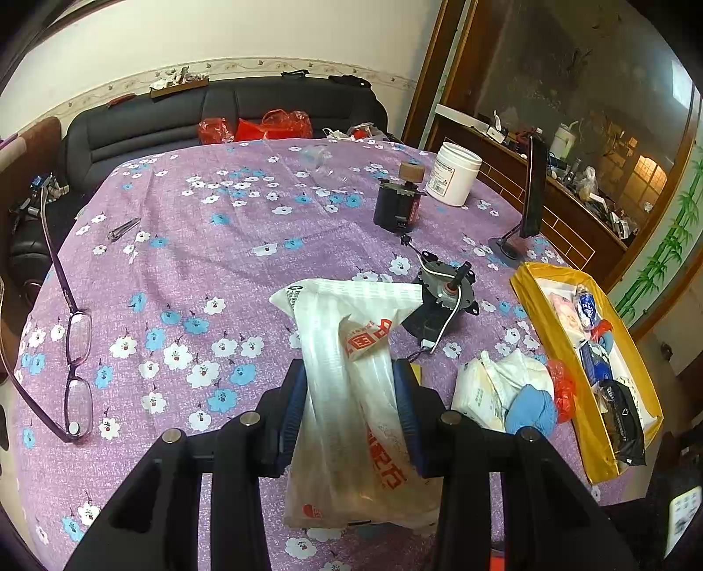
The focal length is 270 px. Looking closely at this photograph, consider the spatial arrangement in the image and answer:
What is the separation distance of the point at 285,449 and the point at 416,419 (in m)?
0.042

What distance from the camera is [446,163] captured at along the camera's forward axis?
421mm

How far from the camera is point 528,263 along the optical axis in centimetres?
32.0

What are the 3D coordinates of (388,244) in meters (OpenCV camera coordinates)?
(0.047, -0.063, 0.327)

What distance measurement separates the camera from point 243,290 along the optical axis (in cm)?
23.9

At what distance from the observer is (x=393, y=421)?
99 mm

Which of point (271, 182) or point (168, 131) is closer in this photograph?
point (271, 182)

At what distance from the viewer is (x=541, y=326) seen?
27.8cm

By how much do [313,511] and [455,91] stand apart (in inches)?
67.59

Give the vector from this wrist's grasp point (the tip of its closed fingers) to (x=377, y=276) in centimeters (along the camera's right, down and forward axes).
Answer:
(2.9, -5.5, 15.7)

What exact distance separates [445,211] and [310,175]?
0.243 metres

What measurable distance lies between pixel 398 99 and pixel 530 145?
5.499 feet

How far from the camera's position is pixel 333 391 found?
9.8cm

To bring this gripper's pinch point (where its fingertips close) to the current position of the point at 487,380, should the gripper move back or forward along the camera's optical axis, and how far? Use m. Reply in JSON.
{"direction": "forward", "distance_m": 0.055}

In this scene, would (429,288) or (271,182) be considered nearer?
(429,288)

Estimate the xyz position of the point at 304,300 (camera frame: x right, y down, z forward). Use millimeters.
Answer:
(-20, 2, 118)

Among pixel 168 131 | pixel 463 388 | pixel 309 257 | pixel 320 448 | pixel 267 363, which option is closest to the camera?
pixel 320 448

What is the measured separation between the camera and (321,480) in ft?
0.278

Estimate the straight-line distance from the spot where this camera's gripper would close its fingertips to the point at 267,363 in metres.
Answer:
0.096

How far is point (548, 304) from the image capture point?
0.880ft

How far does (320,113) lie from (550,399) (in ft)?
4.988

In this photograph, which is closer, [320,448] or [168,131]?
[320,448]

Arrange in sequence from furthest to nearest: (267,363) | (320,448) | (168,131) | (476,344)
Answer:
(168,131), (476,344), (267,363), (320,448)

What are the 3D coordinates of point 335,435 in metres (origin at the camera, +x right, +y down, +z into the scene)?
(-0.005, 0.052, 0.092)

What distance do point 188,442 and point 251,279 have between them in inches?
7.88

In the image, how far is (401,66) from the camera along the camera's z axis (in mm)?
1323

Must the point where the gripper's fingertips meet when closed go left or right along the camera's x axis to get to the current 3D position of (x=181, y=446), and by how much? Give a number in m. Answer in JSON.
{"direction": "left", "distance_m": 0.050}
